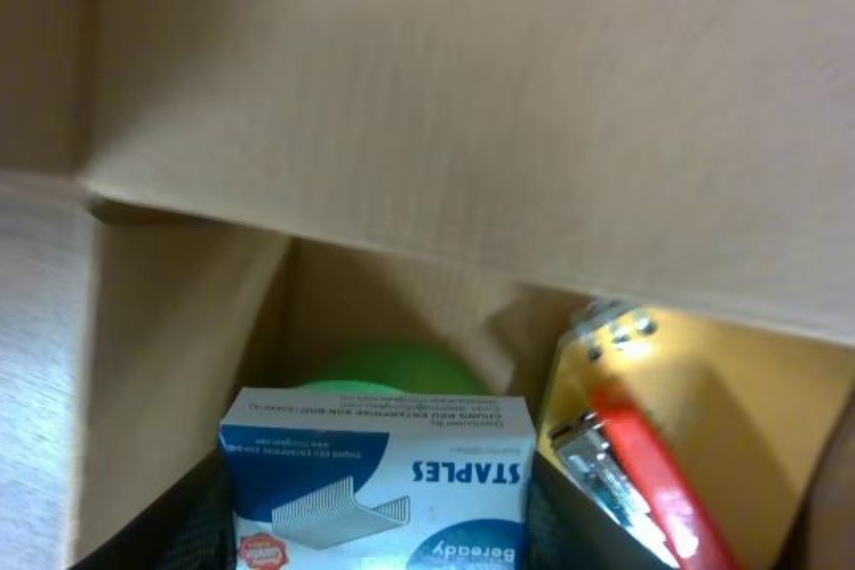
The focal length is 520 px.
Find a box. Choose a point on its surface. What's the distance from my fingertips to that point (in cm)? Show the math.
Where the fingertips would meet: at (377, 472), depth: about 9.5 cm
Box: at (399, 496), depth: about 8.1 cm
Ahead = object depth - fingertip depth = 8.1 - 9.5 = -1.4 cm
Right of the fingertips: about 0.4 cm
Down from the fingertips: about -0.1 cm
Straight-line distance = sqrt(ahead^2 + right^2 + down^2) = sqrt((-1.4)^2 + 0.4^2 + (-0.1)^2) = 1.5 cm
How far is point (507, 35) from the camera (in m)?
0.074
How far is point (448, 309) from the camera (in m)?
0.180
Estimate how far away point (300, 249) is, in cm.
18.7
